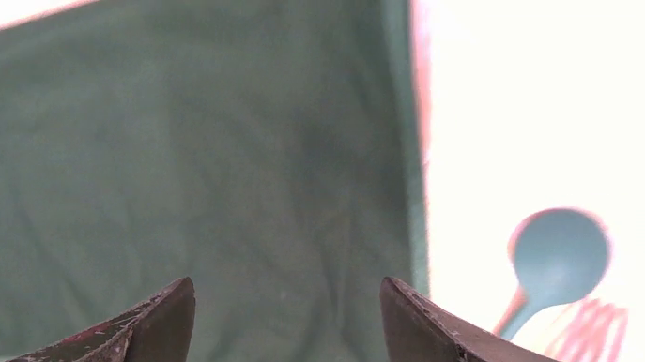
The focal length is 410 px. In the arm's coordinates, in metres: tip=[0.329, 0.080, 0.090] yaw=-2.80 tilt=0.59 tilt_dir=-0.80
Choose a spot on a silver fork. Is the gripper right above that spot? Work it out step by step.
Silver fork: pixel (594, 332)
Going straight down, the gripper lands at: (327, 220)
Offset right in the picture ≈ 0.139 m
Offset up in the picture ≈ -0.046 m
Picture right, in the arm's axes = (cos(yaw), sin(yaw)) = (cos(-2.80), sin(-2.80)) = (-0.942, -0.335)
Picture up, in the arm's axes = (-sin(yaw), cos(yaw)) = (0.335, -0.942)
Move = offset right * picture right + offset up * picture up = 0.139 * (-0.942, -0.335) + (-0.046) * (0.335, -0.942) = (-0.146, -0.003) m
Target = tip + move = (0.329, 0.080) + (-0.146, -0.003) = (0.183, 0.077) m
Distance to move = sqrt((-0.146)^2 + (-0.003)^2) = 0.146 m
Lined up (within 0.02 m)? 0.146 >= 0.02, so no
